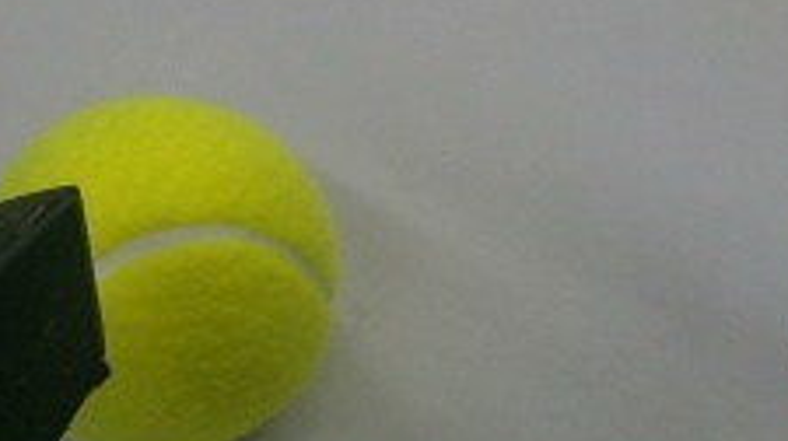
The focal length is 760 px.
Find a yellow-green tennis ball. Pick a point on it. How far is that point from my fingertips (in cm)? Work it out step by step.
Where the fingertips would meet: at (458, 274), depth ≈ 11.2 cm
Yellow-green tennis ball: at (204, 208), depth ≈ 12.0 cm
Forward = object depth − fingertip depth = 12.0 − 11.2 = 0.8 cm
Right of the fingertips ≈ -3.9 cm
Down from the fingertips ≈ -1.0 cm
Distance = √(forward² + right² + down²) = √(0.8² + (-3.9)² + (-1.0)²) = 4.1 cm
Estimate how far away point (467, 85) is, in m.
0.221
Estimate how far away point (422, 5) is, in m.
0.241
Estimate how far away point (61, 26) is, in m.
0.238
